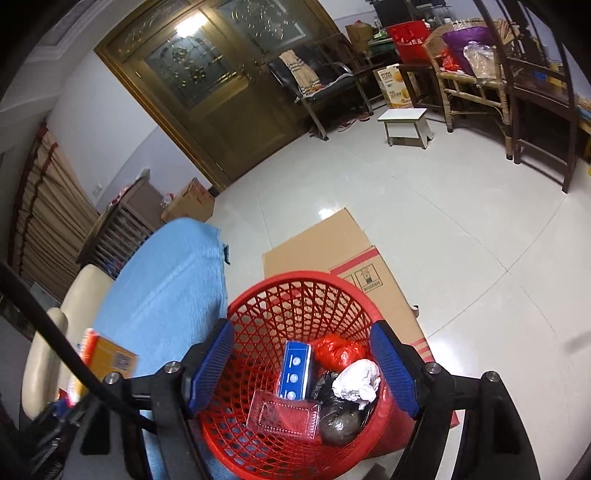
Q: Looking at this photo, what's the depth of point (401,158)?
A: 123.5 centimetres
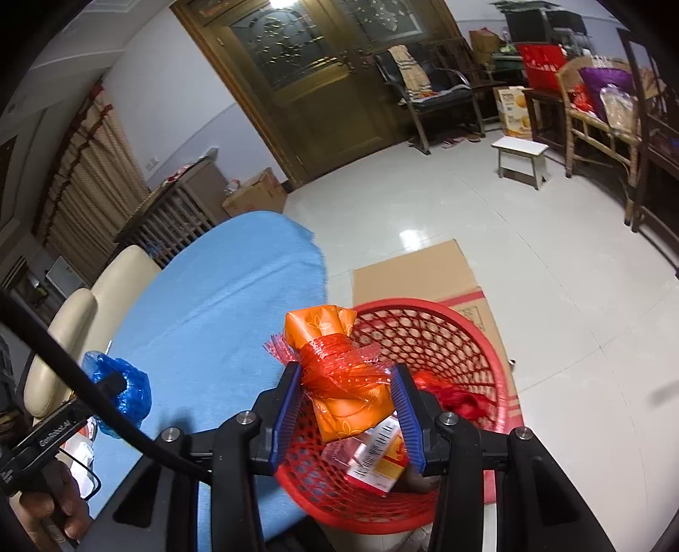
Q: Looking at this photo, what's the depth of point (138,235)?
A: 191.0 centimetres
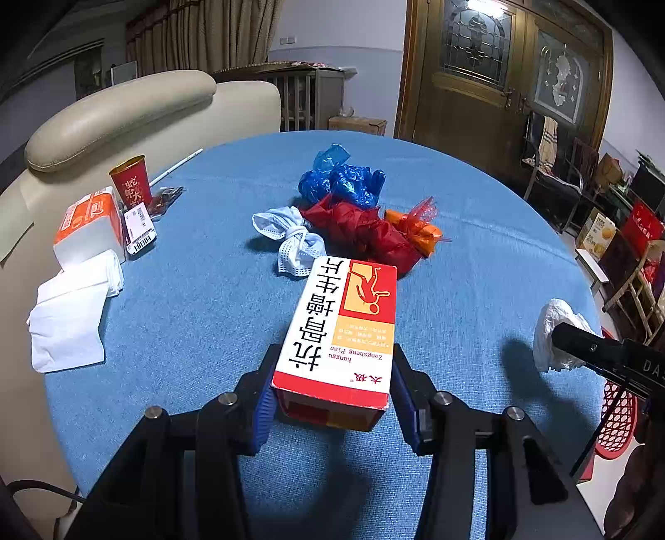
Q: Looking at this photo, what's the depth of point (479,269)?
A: 25.2 centimetres
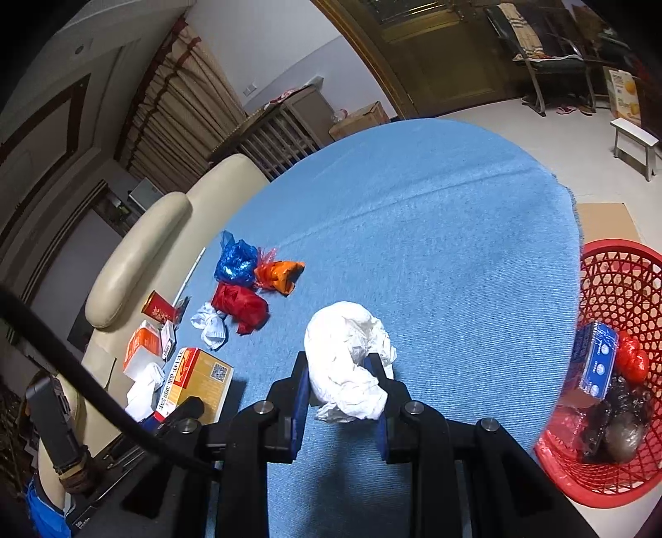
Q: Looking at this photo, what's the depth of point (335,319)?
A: 12.7 centimetres
